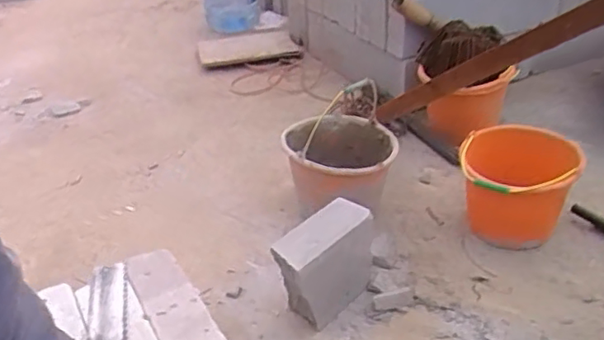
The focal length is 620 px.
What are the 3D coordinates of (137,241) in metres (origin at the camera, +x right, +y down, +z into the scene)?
(-0.461, 0.200, 1.745)

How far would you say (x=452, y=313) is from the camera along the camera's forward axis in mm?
1397

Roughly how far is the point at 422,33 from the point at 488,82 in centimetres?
29.8

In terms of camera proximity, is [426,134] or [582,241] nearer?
[582,241]

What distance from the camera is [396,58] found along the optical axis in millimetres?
2245

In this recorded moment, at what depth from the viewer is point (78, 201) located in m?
1.97

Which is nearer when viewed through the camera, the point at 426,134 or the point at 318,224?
the point at 318,224

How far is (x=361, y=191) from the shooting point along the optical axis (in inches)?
69.97

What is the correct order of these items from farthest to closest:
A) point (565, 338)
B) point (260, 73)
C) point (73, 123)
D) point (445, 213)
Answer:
point (260, 73)
point (73, 123)
point (445, 213)
point (565, 338)

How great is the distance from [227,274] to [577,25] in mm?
962

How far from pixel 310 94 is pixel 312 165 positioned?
0.97 metres

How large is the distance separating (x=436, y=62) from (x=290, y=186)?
0.69 m

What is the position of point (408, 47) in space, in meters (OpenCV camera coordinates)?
(0.362, -0.415, 2.109)

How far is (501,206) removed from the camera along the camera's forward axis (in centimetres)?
149.8

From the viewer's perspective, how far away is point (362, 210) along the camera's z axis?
4.396 ft

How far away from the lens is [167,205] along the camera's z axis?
1.85 meters

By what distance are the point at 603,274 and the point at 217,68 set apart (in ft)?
6.13

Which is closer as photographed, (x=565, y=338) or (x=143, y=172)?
(x=565, y=338)

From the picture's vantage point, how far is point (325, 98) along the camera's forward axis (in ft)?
8.04

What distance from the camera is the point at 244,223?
5.778 feet

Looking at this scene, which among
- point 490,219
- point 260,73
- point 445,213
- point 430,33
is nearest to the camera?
point 490,219

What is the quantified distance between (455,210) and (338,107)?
737 millimetres

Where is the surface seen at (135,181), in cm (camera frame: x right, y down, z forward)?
(-52.7, 3.5, 197.3)
